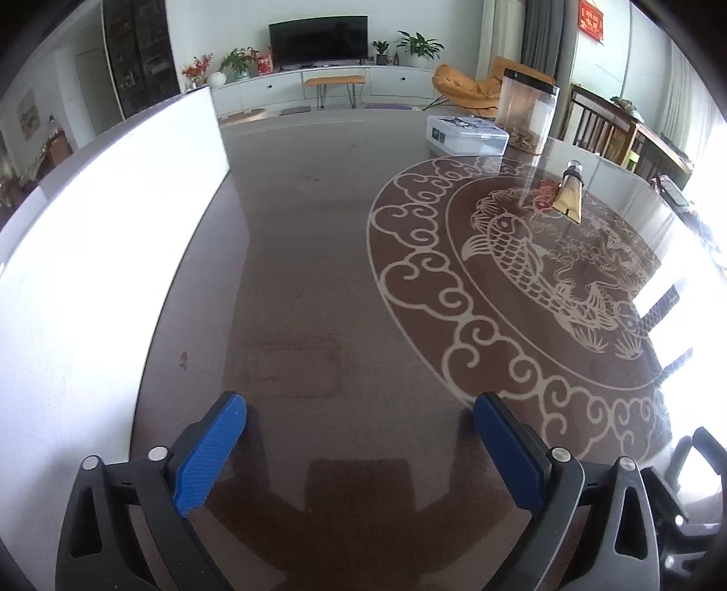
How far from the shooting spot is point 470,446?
102 mm

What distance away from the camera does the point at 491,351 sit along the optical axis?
127 mm

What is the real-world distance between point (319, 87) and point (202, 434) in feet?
8.977

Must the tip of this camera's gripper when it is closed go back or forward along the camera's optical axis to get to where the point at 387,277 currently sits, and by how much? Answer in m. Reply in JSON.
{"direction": "forward", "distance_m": 0.024}

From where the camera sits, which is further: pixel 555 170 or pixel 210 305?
pixel 555 170

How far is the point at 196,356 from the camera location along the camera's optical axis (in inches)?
5.03

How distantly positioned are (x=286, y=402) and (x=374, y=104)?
2.689 meters

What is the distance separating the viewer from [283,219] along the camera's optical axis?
18.8 centimetres

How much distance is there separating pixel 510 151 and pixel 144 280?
0.415 meters

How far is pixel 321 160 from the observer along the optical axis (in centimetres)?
24.5

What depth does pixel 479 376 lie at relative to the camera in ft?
0.394

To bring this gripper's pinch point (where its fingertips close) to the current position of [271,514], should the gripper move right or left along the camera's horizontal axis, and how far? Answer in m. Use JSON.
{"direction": "left", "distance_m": 0.033}

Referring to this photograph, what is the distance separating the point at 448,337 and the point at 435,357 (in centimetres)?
1.3

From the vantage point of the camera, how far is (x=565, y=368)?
0.119 metres

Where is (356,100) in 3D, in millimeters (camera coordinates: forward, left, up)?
(1998, -11, 1950)

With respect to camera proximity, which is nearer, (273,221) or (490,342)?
(490,342)

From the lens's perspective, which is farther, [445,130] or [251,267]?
[445,130]

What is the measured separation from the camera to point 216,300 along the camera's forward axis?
0.148 meters

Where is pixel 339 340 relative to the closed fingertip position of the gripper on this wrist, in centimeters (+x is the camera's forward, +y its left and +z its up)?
(0.2, 0.8, 2.2)

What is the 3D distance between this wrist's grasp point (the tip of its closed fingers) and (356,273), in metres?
0.063

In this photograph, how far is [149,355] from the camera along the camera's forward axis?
12.7 cm

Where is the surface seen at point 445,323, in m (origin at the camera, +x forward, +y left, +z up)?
(0.137, -0.045, -0.004)

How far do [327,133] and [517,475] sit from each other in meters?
0.365

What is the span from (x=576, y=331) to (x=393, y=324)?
4.58 inches

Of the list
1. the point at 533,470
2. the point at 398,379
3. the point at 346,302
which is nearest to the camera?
the point at 533,470

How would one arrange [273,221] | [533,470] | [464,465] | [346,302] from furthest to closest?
[273,221] → [346,302] → [464,465] → [533,470]

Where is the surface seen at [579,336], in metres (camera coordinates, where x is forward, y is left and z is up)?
(0.129, -0.136, -0.013)
